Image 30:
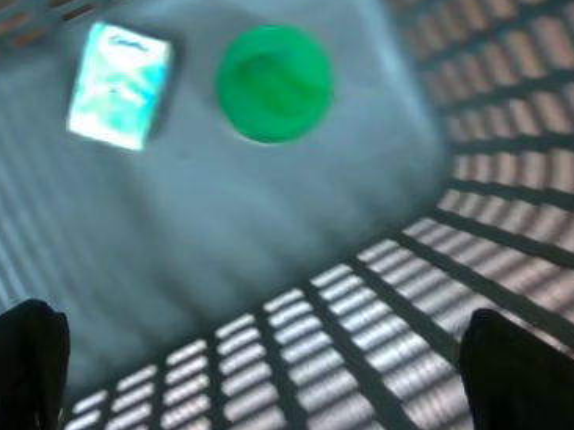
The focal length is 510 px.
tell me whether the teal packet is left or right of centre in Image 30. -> left
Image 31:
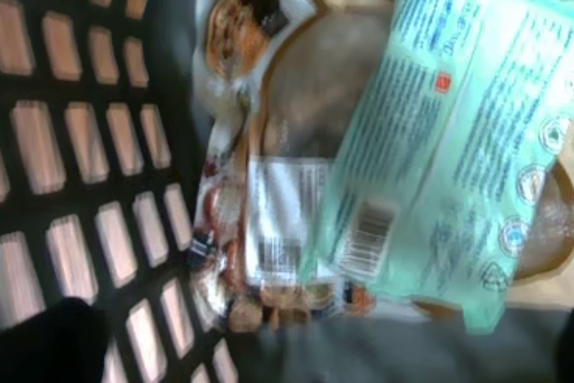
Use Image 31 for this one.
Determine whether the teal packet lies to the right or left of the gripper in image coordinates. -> right
